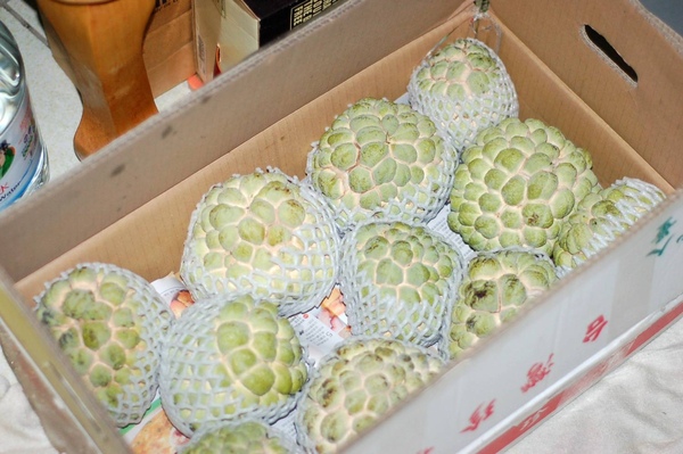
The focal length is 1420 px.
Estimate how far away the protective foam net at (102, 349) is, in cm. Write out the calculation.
Edge pixels: (46, 284), (143, 418)
True size ≈ 12.0 cm
Size in the image = √((143 - 46)² + (418 - 284)²) = 165 px
Depth = focal length · true size / size in the image = 1420 · 12.0 / 165 = 103.3 cm
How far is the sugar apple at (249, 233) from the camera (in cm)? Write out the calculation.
Edge pixels: (184, 244), (339, 244)
True size ≈ 11.9 cm
Size in the image = 339 - 184 = 155 px
Depth = focal length · true size / size in the image = 1420 · 11.9 / 155 = 109.0 cm
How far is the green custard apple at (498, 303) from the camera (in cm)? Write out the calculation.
Edge pixels: (439, 348), (550, 258)
True size ≈ 10.7 cm
Size in the image = √((550 - 439)² + (348 - 258)²) = 143 px
Depth = focal length · true size / size in the image = 1420 · 10.7 / 143 = 106.3 cm
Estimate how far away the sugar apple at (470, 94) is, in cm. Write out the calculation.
Edge pixels: (432, 49), (482, 130)
True size ≈ 7.7 cm
Size in the image = √((482 - 432)² + (130 - 49)²) = 95 px
Depth = focal length · true size / size in the image = 1420 · 7.7 / 95 = 115.1 cm
